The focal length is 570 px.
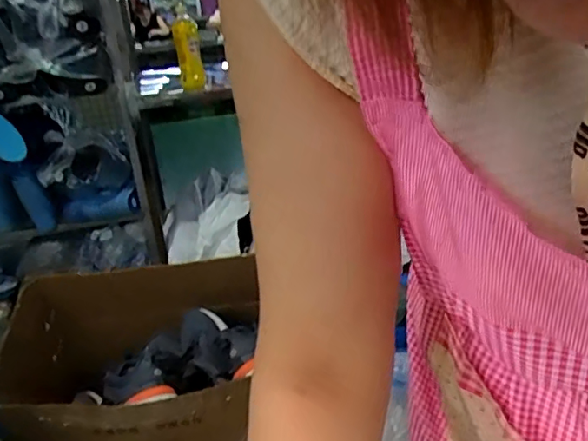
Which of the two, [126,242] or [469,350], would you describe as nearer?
[469,350]

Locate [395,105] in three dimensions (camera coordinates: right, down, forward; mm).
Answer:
(42, -47, 233)

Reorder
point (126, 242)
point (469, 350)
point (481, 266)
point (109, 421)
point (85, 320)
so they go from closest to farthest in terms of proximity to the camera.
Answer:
point (481, 266) → point (469, 350) → point (109, 421) → point (85, 320) → point (126, 242)

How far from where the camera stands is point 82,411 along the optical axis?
100.0 centimetres

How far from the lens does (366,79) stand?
0.760 feet

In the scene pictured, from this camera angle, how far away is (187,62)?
5.259 ft

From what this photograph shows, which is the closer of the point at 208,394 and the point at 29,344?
the point at 208,394

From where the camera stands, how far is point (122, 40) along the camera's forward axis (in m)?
1.706

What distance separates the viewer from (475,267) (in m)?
0.243

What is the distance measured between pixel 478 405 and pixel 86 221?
55.44 inches

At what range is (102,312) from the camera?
161.8 cm

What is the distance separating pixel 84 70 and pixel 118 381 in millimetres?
864

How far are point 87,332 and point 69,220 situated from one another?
12.38 inches

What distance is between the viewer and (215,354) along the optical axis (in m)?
1.118

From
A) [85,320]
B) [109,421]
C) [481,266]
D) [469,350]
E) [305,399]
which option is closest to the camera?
[481,266]

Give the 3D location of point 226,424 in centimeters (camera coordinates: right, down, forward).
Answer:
(-12.3, 37.2, 102.7)

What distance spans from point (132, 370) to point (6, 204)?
981 mm

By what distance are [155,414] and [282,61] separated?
89.2 cm

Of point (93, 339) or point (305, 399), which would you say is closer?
point (305, 399)

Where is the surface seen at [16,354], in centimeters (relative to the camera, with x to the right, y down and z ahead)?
(-62.9, 30.4, 128.3)

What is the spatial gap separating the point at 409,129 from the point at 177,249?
1.392 metres

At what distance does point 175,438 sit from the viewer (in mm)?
1038

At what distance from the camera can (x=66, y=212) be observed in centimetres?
157.4
